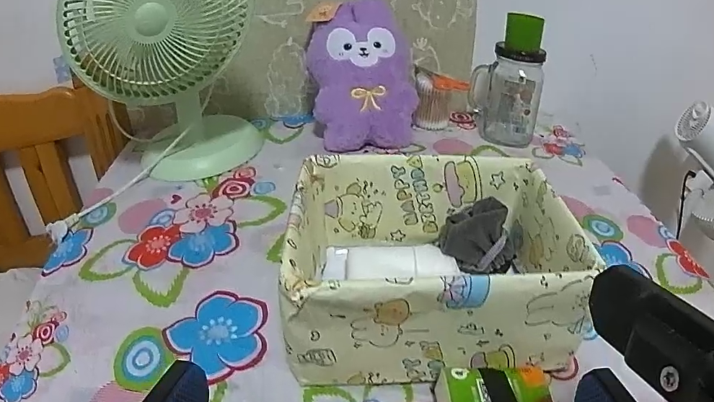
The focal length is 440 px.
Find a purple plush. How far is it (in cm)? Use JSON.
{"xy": [359, 88], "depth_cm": 54.6}
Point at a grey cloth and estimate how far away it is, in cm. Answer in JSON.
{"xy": [478, 232], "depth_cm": 35.2}
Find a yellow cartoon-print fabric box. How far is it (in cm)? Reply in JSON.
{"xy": [420, 333], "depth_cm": 26.1}
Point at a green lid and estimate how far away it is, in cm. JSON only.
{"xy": [524, 32], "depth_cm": 52.7}
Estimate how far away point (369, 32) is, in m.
0.555
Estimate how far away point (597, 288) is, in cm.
10.3
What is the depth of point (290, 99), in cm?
66.5
